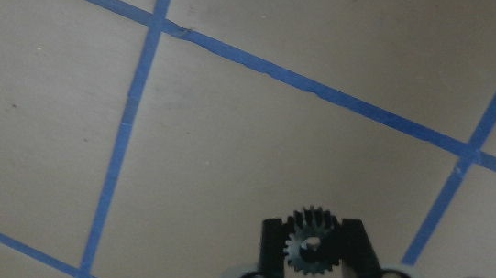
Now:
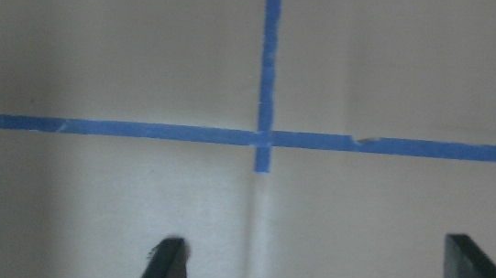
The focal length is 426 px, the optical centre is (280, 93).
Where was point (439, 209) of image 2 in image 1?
[35, 23]
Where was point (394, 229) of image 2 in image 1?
[3, 29]
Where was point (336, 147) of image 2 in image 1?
out of view
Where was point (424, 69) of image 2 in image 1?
out of view
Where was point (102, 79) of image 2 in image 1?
out of view
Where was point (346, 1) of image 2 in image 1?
out of view
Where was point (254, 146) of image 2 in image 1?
out of view
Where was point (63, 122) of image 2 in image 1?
out of view
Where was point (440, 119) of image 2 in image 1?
out of view
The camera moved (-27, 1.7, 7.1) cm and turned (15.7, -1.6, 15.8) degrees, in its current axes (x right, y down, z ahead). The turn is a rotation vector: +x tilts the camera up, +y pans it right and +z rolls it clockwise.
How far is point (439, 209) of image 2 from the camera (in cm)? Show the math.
Same point in image 1: (35, 23)
Lens distortion: small
With the camera's turn undone = (35, 23) rotated by (-15.7, 1.6, -15.8) degrees = (54, 207)
Shift in x = 54 − 439 = -385 px
Pixels from centre = 54 − 280 = -226 px
Depth = (focal length × move right − pixels from centre × move ahead) ÷ shift = (426 × (-27) − (-226) × 7.1) ÷ (-385) = (-11502 − (-1604.6)) ÷ (-385) = -9897.4 ÷ (-385) = 25.7 cm
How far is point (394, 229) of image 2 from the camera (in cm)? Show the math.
Same point in image 1: (3, 29)
Lens distortion: small
With the camera's turn undone = (3, 29) rotated by (-15.7, 1.6, -15.8) degrees = (23, 222)
Shift in x = 23 − 394 = -371 px
Pixels from centre = 23 − 280 = -257 px
Depth = (focal length × move right − pixels from centre × move ahead) ÷ shift = (426 × (-27) − (-257) × 7.1) ÷ (-371) = (-11502 − (-1824.7)) ÷ (-371) = -9677.3 ÷ (-371) = 26.1 cm
